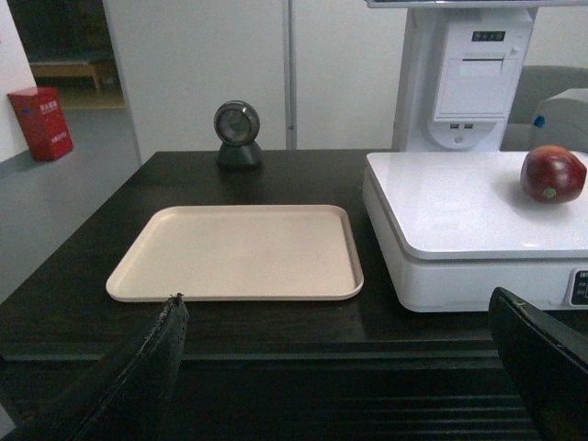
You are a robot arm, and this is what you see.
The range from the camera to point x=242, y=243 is 529 mm.
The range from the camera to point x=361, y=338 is 377 mm.
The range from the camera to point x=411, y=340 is 373 mm.
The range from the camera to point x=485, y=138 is 652 mm.
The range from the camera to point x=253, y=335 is 382 mm.
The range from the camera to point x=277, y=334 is 383 mm.
